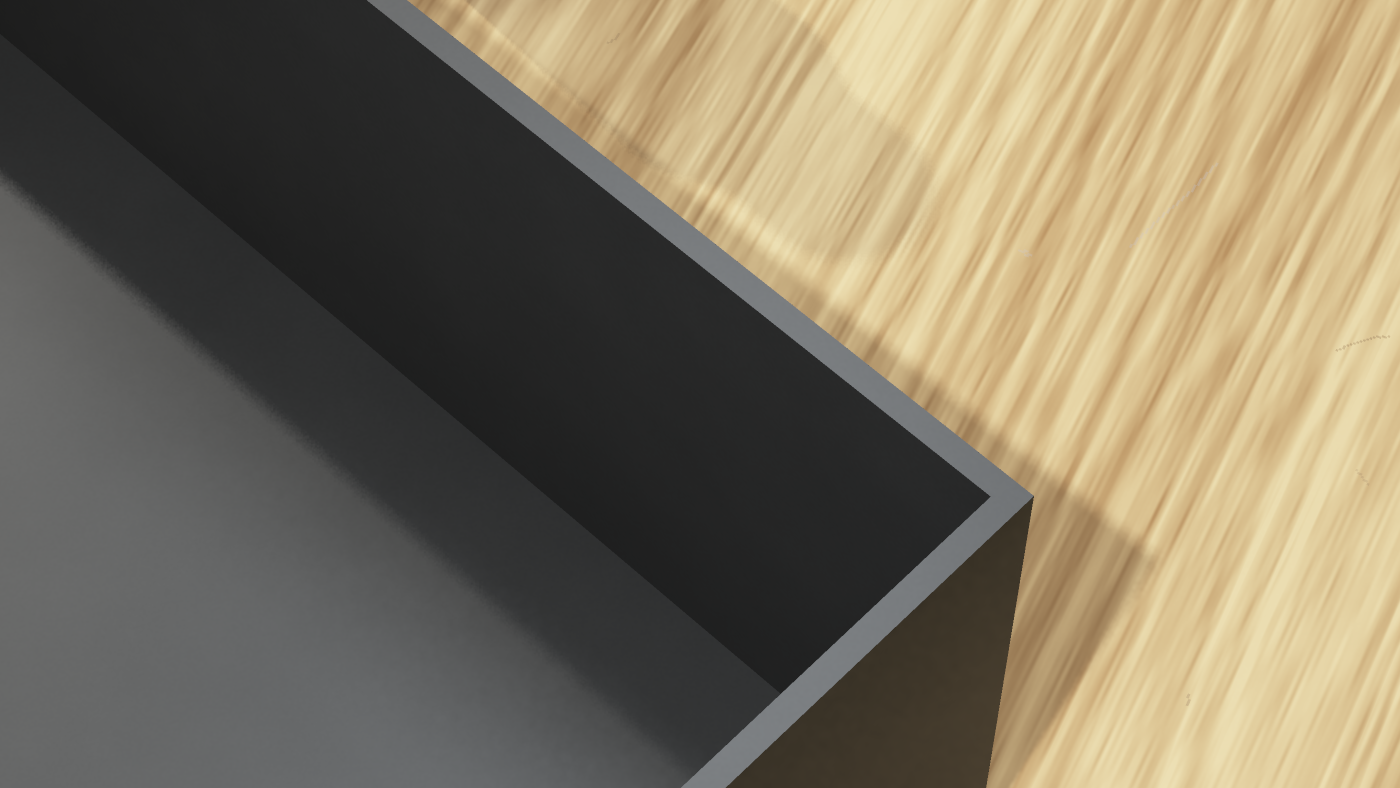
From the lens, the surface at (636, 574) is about 677 millimeters away.
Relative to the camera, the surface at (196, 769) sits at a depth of 655 millimeters.
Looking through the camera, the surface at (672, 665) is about 667 millimeters away.
